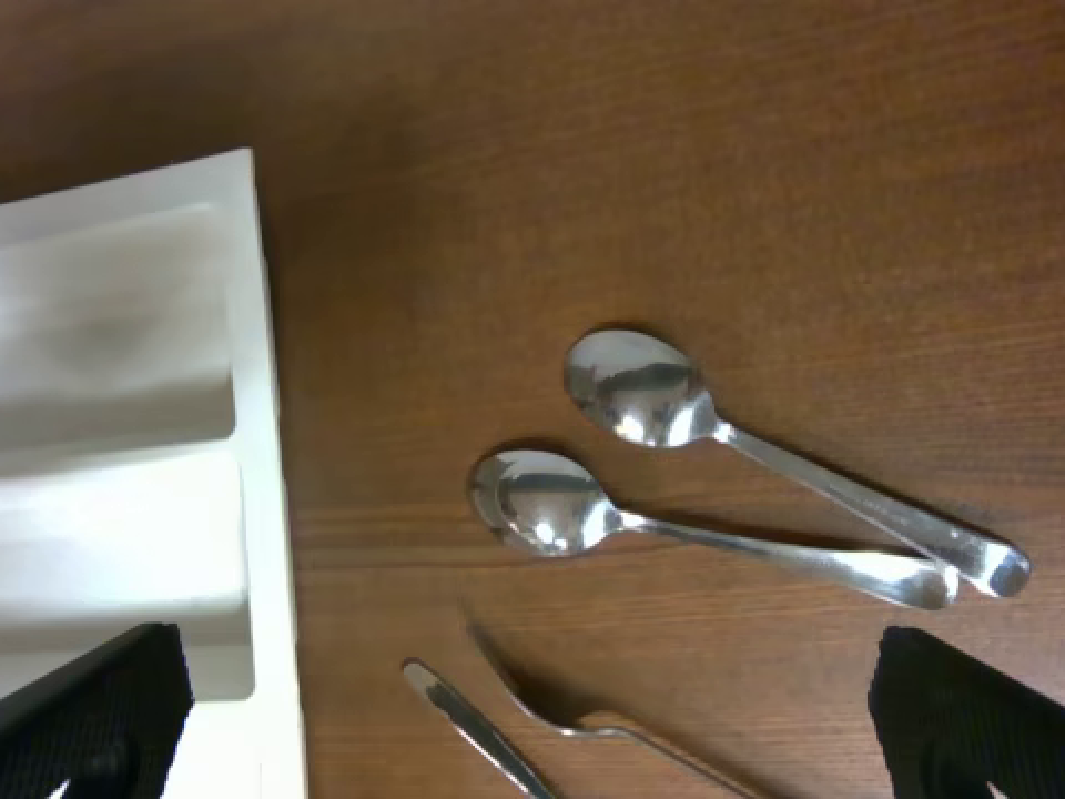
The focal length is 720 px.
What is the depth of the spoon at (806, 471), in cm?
27.0
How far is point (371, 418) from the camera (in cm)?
32.5
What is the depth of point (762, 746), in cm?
27.9
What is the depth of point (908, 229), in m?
0.279
